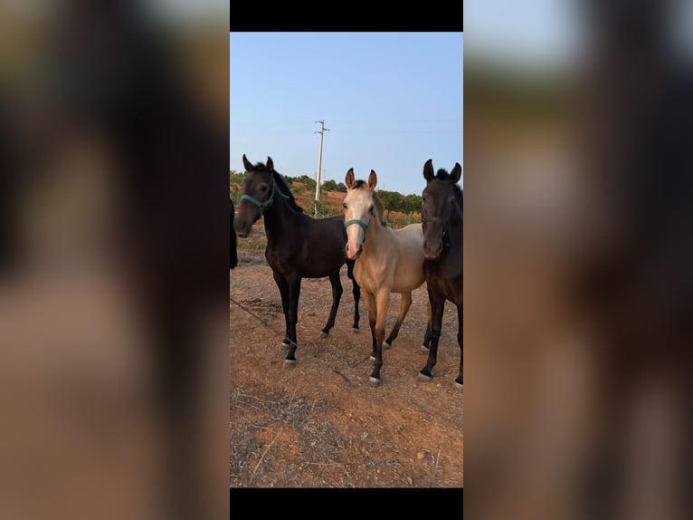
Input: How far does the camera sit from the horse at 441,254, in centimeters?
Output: 319
